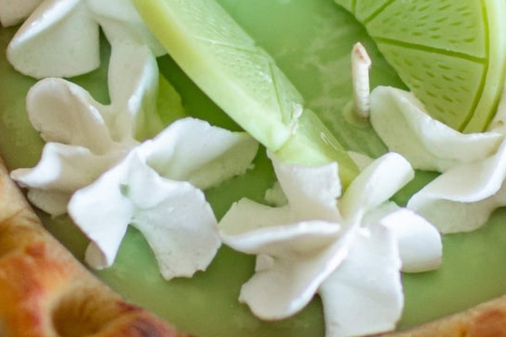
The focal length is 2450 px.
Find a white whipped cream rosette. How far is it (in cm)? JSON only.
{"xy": [130, 165], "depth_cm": 33.0}
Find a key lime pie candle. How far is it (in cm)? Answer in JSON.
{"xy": [306, 55], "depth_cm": 35.5}
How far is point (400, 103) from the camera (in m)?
0.344
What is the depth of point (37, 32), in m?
0.346
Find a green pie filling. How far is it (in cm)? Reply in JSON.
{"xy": [322, 88], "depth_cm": 35.2}
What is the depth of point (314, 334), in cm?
33.1
